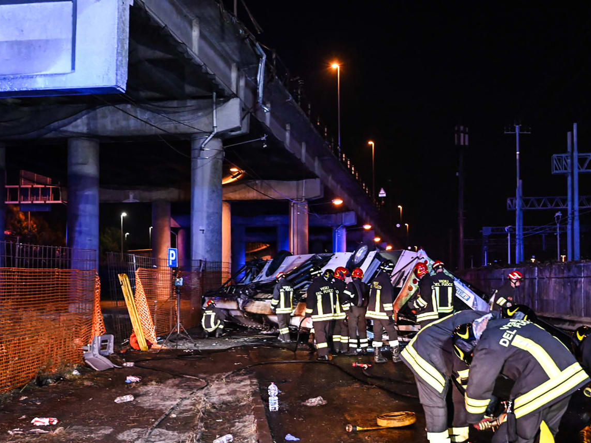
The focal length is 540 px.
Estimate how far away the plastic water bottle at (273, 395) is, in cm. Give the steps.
Endpoints: (273, 382), (274, 411)
True size ≈ 38.9 cm
Apparent size = √((274 - 273)² + (411 - 382)²) = 29 px
Depth = focal length · true size / apparent size = 540 · 38.9 / 29 = 724.3 cm
